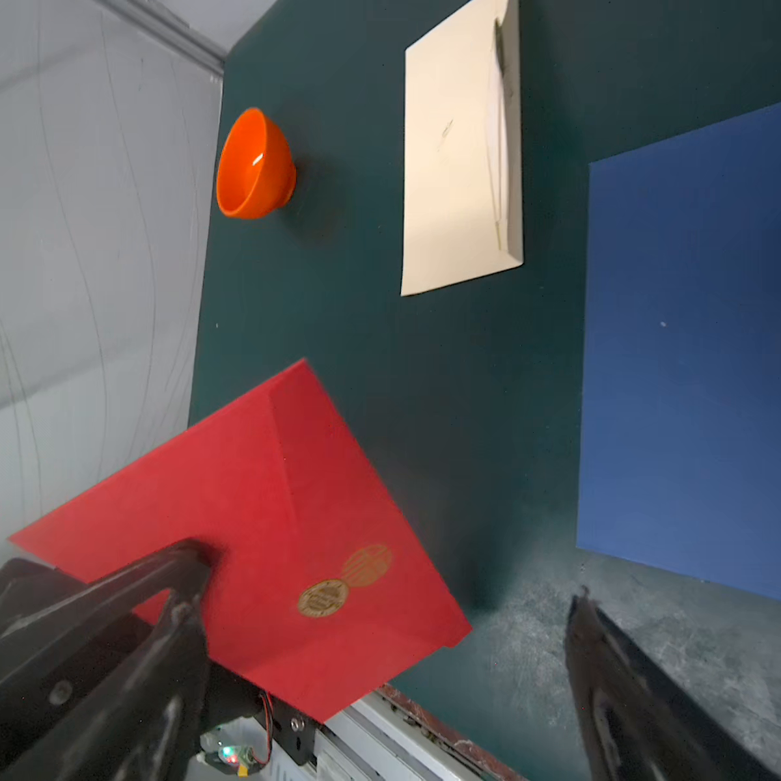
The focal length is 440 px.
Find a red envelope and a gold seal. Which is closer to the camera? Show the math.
Red envelope: pixel (283, 500), depth ≈ 18.1 cm
Gold seal: pixel (323, 599), depth ≈ 22.2 cm
Comparison: 18.1 < 22.2
Closer: red envelope
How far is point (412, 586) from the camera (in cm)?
23.9
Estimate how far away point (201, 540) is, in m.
0.177
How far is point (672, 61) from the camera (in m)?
0.247
